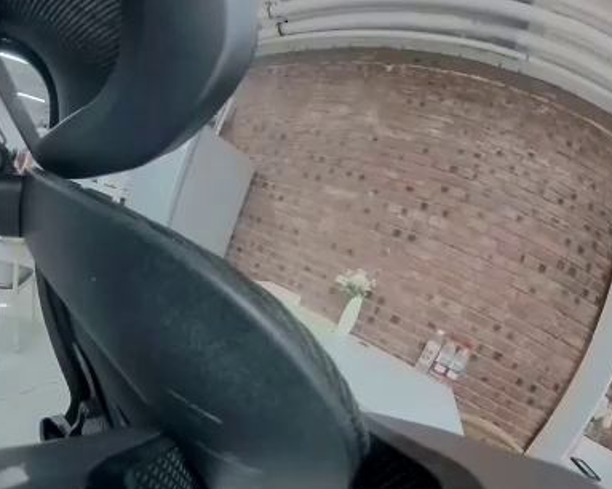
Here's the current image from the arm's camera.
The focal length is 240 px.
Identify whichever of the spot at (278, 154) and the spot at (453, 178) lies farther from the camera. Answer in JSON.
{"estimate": "spot at (278, 154)"}

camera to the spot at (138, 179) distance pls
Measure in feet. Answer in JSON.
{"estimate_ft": 4.3}

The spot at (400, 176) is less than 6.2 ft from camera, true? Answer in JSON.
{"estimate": true}

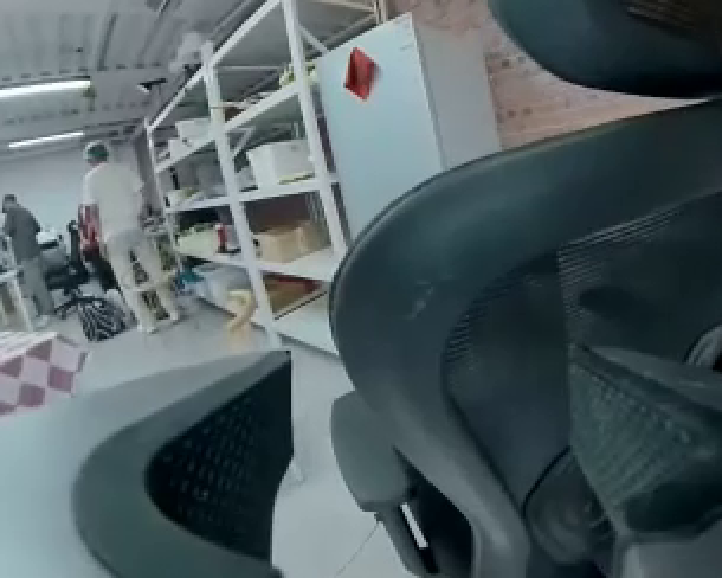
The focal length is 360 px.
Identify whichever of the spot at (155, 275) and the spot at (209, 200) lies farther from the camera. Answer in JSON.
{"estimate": "spot at (155, 275)"}

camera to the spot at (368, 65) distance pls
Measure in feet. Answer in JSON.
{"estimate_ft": 3.6}

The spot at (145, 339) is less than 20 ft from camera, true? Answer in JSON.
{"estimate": true}

